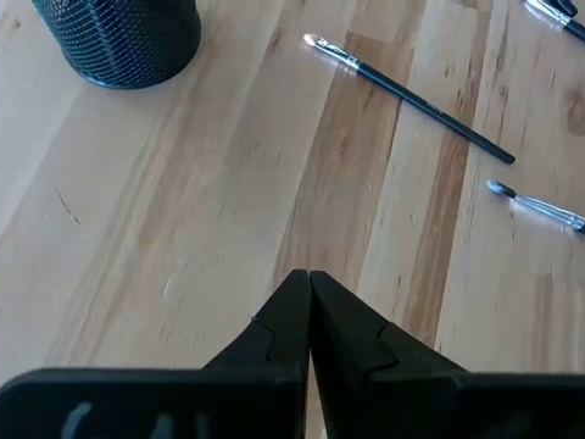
<question>Which sits in front relative to the camera, pixel (124, 161) or pixel (463, 109)?</question>
<answer>Pixel (124, 161)</answer>
<question>Estimate the real-world distance between pixel (463, 109) and pixel (517, 145). Answer in mm. A rough figure will do.</question>
<answer>38 mm</answer>
<question>Tell me which of pixel (85, 295) and pixel (276, 318) sits nearer to the lens.</question>
<answer>Pixel (276, 318)</answer>
<question>Is pixel (151, 314) or is pixel (517, 145) the farther one from the camera?</question>
<answer>Pixel (517, 145)</answer>
<question>Let me know the depth of pixel (20, 237). Answer in mm. A rough figure will do.</question>
<answer>189 mm</answer>
